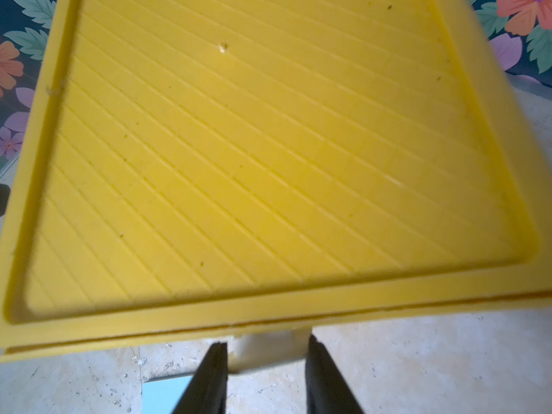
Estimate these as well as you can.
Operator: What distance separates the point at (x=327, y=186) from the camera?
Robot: It's about 8.6 centimetres away.
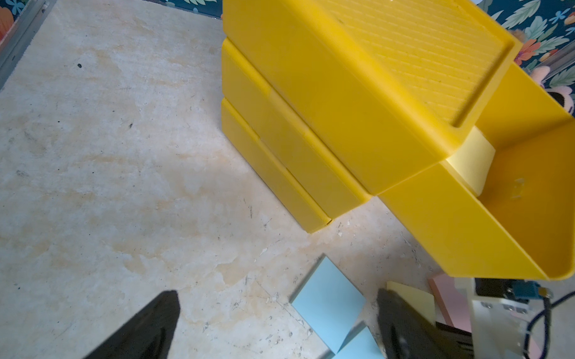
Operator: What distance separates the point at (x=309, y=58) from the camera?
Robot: It's about 14.6 centimetres away.
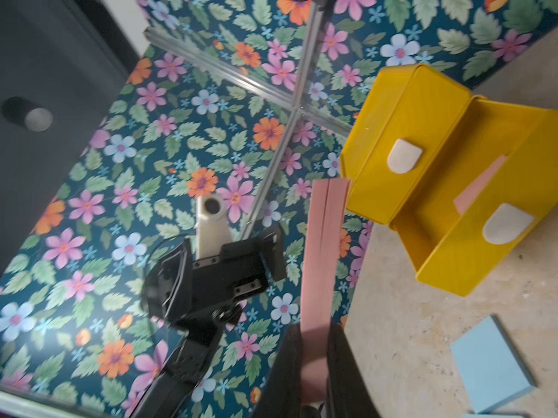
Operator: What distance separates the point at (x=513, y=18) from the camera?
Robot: It's about 36.0 centimetres away.
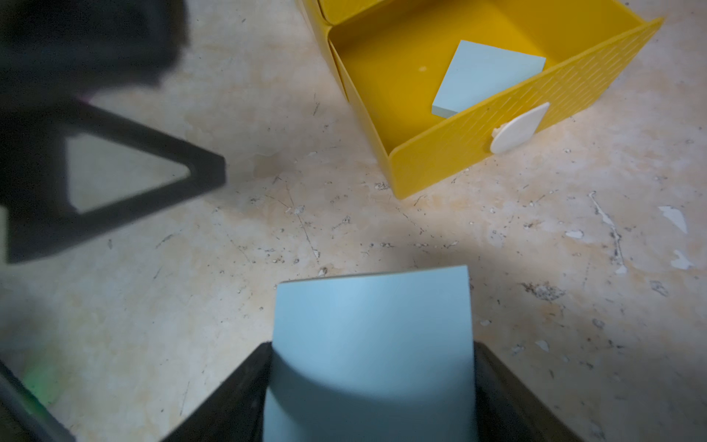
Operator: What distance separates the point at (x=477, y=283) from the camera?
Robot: It's about 17.3 centimetres away.
